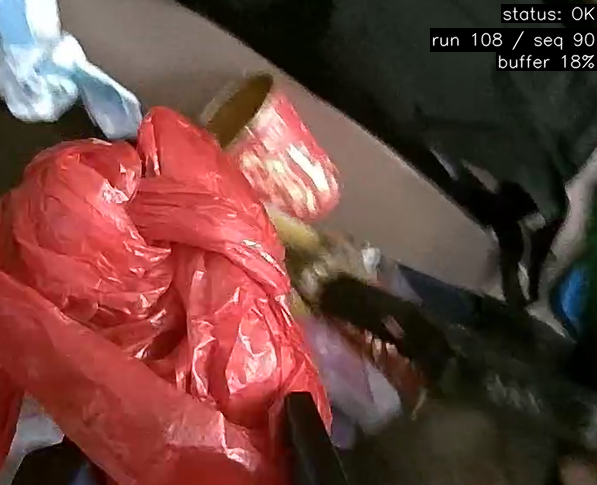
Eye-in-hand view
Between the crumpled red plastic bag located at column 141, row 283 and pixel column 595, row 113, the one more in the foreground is the crumpled red plastic bag located at column 141, row 283.
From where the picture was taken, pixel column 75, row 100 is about 29.4 cm away.
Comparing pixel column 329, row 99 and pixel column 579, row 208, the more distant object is pixel column 579, row 208.
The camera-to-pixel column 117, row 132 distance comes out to 30.7 cm.
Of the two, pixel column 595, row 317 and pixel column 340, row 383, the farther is pixel column 340, row 383.
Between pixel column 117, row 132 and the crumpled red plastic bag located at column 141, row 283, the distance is 23.5 cm.
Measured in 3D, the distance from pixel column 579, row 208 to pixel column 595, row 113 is 8.8 cm.
